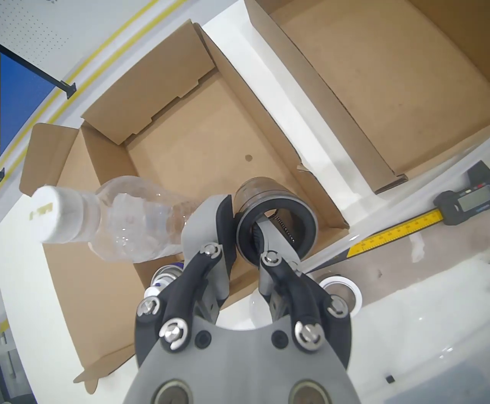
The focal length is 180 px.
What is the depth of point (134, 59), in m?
1.437
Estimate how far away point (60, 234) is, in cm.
8.6
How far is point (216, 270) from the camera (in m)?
0.091
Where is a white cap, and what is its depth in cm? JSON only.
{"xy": [59, 215], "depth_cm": 8.3}
